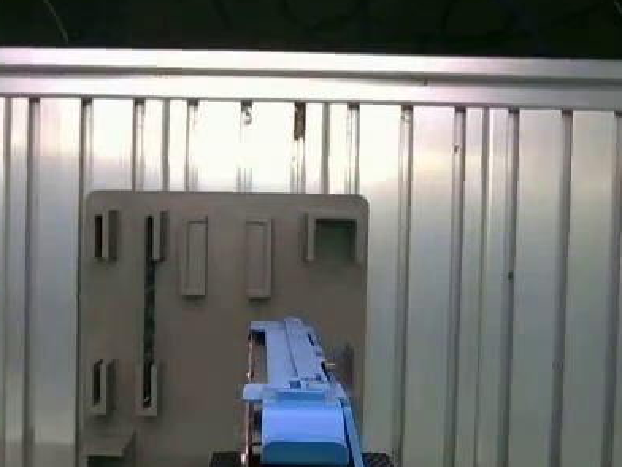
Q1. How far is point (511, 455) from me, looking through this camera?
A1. ~0.487 metres

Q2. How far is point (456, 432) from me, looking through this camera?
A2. ~0.483 metres

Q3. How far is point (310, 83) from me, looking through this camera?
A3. ~0.472 metres

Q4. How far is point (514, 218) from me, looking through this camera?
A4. ~0.488 metres

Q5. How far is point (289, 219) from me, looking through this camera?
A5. ~0.462 metres

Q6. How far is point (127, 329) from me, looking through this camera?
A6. ~0.455 metres

